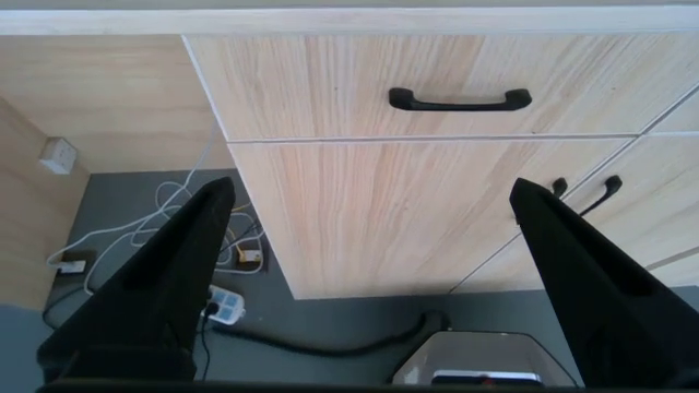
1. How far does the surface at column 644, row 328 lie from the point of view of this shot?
Close to 7.2 centimetres.
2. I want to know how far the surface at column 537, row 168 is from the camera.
Close to 45.1 centimetres.
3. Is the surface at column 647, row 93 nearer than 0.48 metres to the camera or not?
yes
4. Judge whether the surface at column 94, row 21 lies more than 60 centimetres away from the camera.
no
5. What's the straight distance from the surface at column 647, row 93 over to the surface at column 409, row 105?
Around 23.5 centimetres.
